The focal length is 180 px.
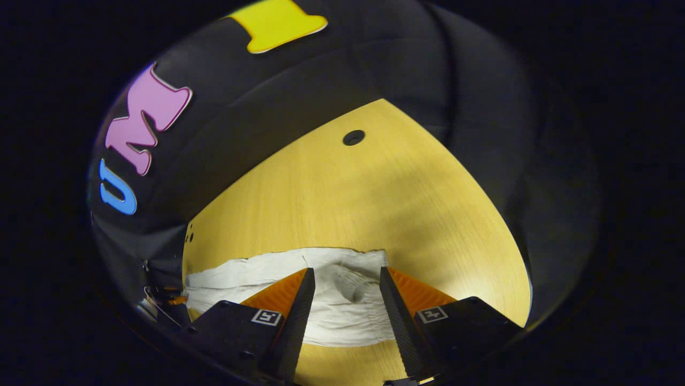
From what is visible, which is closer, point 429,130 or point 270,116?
point 270,116

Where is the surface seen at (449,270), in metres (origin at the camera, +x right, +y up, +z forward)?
(0.124, -0.097, 0.156)

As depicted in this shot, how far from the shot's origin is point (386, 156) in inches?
11.30

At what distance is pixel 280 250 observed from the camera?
267 millimetres

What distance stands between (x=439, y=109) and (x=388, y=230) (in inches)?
17.73

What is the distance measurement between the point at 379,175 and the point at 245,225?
1.037ft

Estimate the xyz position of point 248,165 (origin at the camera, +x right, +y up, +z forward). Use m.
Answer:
(-0.288, 0.108, 0.456)

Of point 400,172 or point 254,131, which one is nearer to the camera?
point 400,172

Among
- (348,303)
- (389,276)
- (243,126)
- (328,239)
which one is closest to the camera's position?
(389,276)

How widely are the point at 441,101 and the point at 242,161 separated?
616 millimetres

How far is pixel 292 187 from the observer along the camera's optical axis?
1.117 ft

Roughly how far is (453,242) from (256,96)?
0.467 metres

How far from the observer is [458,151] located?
44.6 cm

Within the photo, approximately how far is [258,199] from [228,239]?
148 millimetres

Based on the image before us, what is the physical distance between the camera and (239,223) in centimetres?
36.0

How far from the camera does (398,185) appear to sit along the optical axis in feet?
0.809

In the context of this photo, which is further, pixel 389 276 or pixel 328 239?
pixel 328 239

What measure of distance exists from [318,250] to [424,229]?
15.1 cm

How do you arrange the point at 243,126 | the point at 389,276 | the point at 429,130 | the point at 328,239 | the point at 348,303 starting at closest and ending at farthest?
1. the point at 389,276
2. the point at 348,303
3. the point at 328,239
4. the point at 243,126
5. the point at 429,130

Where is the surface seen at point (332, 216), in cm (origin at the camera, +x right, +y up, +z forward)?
(-1.7, -3.4, 26.3)

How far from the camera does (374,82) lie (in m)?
0.338

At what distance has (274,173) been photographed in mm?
400

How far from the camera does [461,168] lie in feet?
0.708
